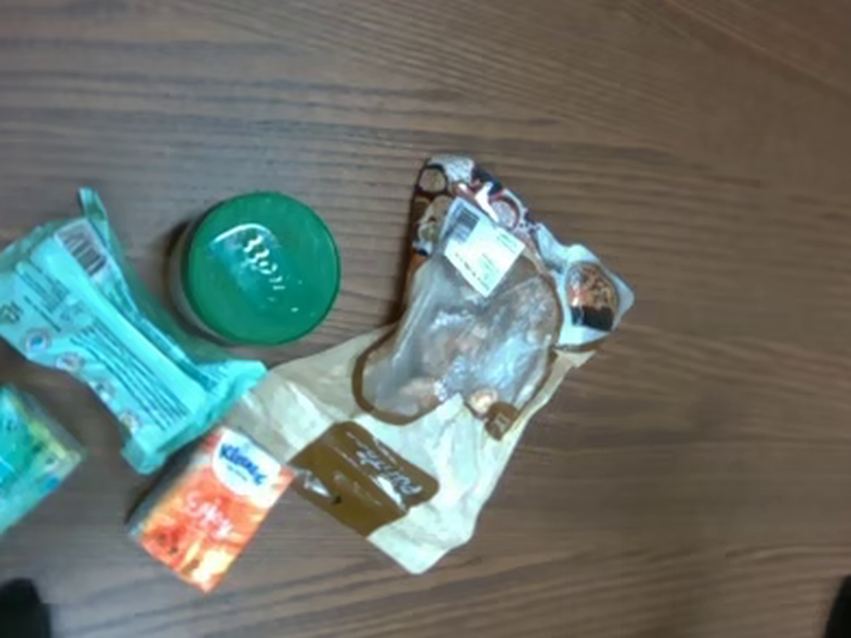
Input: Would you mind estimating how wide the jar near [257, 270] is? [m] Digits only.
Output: 0.066
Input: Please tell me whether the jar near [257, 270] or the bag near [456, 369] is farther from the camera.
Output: bag
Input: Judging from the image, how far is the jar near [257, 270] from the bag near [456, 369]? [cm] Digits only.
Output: 14.4
